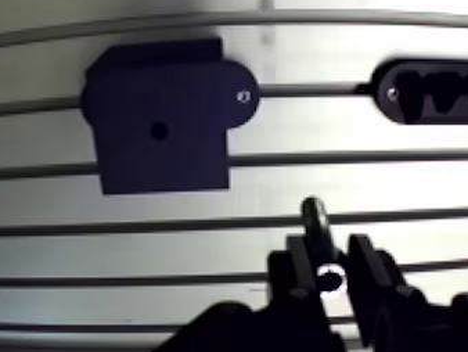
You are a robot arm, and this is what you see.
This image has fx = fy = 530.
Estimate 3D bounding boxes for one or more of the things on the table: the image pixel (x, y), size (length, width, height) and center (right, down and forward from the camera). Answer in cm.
- black oval socket holder: [159, 115], [9.5, 7.6, 7.1], [-3.3, -4.2, 31.8] cm

